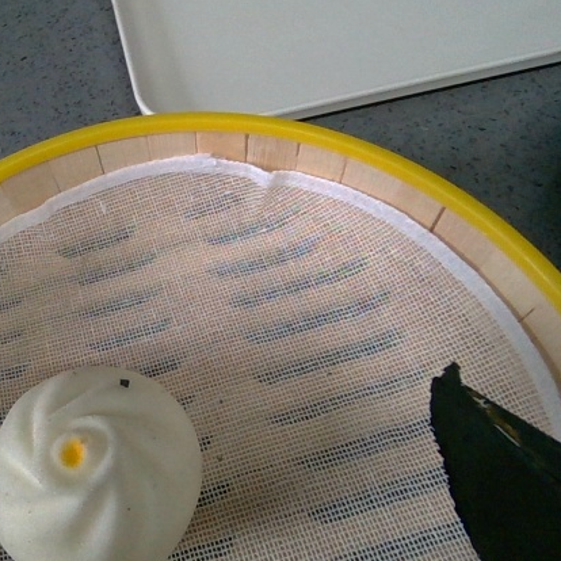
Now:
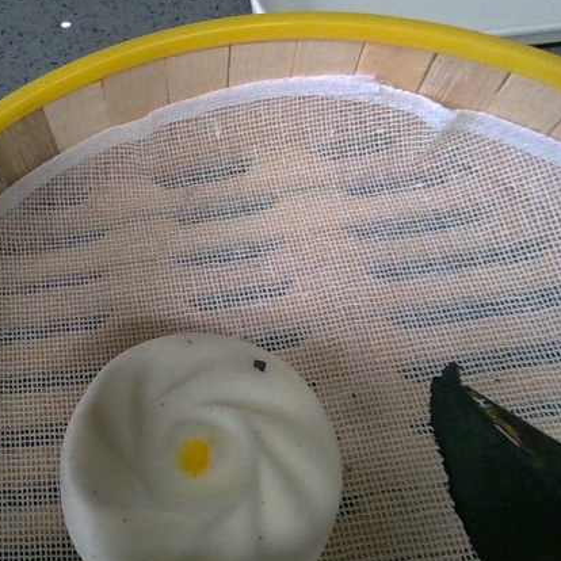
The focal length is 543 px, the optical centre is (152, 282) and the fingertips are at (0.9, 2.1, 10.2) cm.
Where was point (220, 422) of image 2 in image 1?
[91, 426]
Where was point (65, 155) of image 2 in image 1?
out of view
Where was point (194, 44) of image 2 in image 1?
[67, 148]
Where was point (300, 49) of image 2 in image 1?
[150, 141]
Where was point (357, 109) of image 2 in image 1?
[206, 178]
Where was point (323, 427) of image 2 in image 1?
[178, 423]
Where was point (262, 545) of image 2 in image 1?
[130, 514]
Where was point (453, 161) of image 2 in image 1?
[284, 209]
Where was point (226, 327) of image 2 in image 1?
[120, 361]
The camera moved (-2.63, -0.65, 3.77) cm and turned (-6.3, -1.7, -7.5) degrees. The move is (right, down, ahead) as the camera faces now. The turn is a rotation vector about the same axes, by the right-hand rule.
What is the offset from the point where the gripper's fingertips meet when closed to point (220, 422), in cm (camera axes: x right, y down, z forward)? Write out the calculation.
Same point in image 1: (91, 426)
Lens distortion: small
Without the rotation = (91, 426) rotated by (6.3, 1.7, 7.5) degrees = (94, 356)
Shift in x = 94 − 220 = -126 px
Pixels from centre = 94 − 152 = -58 px
Depth = (focal length × move right − pixels from centre × move ahead) / shift = (543 × (-2.63) − (-58) × 3.77) / (-126) = (-1428.09 − (-218.66)) / (-126) = -1209.43 / (-126) = 9.6 cm
Right of the camera = (x − centre x) × depth / focal length = (220 − 152) × 9.6 / 543 = 1.2 cm
Down from the camera = (y − centre y) × depth / focal length = (422 − 282) × 9.6 / 543 = 2.5 cm
Offset = (right, down, depth) − fingertips = (1.2, 2.5, 9.6) − (0.9, 2.1, 10.2) = (0.3, 0.4, -0.6) cm
Between the fingers? yes
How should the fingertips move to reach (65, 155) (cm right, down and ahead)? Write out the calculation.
Same point in image 1: out of view, so can't triangulate
Depth ≈ 14.9 cm
Right of the camera = (x − centre x) × depth / focal length = (65 − 152) × 14.9 / 543 = -2.4 cm
Down from the camera = (y − centre y) × depth / focal length = (155 − 282) × 14.9 / 543 = -3.5 cm
Offset = (right, down, depth) − fingertips = (-2.4, -3.5, 14.9) − (0.9, 2.1, 10.2) = (-3.3, -5.6, 4.7) cm
Between the fingers? no
